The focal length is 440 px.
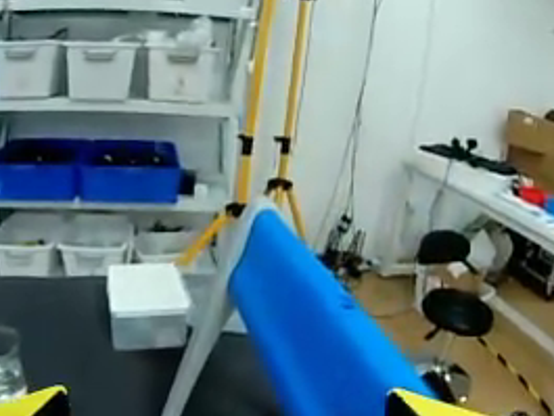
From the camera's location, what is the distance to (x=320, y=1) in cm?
229.5

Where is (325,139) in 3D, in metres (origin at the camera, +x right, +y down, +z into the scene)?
(0.283, -0.404, 2.558)

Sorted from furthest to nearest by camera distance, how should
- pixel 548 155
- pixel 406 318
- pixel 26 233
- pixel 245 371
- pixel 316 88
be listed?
pixel 548 155 > pixel 316 88 > pixel 406 318 > pixel 26 233 > pixel 245 371

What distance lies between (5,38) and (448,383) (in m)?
2.601

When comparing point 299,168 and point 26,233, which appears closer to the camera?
point 26,233

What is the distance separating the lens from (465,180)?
2.051 metres

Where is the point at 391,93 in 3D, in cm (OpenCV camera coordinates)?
(72.1, -71.6, 262.4)

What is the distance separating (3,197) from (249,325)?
5.543 ft

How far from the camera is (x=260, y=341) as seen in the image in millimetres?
256

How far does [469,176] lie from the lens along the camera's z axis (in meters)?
2.038

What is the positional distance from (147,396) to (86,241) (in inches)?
66.23

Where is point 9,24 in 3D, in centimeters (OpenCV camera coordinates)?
(-126.8, -93.1, 173.1)

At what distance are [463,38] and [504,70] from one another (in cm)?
47.7

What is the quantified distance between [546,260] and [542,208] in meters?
1.266

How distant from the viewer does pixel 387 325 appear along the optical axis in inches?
86.04

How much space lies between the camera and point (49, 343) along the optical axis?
515mm

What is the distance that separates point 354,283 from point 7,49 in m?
2.204

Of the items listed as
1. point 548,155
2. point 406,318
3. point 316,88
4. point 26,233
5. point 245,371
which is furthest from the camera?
point 548,155

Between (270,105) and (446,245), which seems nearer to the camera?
(446,245)

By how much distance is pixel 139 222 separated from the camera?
88.46 inches

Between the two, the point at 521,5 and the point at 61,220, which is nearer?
the point at 61,220

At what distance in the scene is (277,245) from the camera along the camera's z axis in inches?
11.14

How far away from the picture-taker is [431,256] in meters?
1.723
